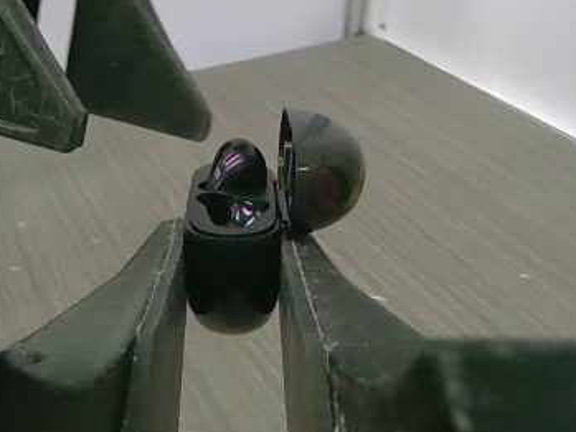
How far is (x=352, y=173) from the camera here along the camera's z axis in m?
0.135

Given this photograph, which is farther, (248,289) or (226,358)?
(226,358)

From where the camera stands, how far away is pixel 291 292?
0.107 metres

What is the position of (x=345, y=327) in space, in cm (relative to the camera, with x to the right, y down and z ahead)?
(0.8, 1.5, 8.8)

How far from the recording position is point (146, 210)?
0.556 metres

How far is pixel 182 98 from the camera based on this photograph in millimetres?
254

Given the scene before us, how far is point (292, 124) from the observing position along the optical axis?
0.456ft

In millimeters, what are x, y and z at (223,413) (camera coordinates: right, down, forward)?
(-39, 117, 396)

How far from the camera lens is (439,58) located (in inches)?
33.34

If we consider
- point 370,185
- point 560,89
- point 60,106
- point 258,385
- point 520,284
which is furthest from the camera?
point 560,89

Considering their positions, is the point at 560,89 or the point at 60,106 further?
the point at 560,89

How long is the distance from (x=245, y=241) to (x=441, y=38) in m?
0.771

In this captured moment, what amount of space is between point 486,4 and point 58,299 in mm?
585

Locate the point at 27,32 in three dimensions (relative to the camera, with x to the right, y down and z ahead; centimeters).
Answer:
(-7.6, -5.3, 18.0)

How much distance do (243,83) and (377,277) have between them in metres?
0.357

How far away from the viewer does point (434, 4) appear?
828mm

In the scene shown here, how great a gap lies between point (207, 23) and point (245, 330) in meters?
0.753

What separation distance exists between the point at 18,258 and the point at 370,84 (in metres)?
0.459

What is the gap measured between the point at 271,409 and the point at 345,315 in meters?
0.325

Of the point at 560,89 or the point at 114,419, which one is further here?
the point at 560,89

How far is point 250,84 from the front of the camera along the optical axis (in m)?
0.767

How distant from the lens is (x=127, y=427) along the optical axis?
72 millimetres

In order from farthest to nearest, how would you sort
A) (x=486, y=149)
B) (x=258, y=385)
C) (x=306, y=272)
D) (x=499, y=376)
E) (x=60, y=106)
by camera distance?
1. (x=486, y=149)
2. (x=258, y=385)
3. (x=60, y=106)
4. (x=306, y=272)
5. (x=499, y=376)
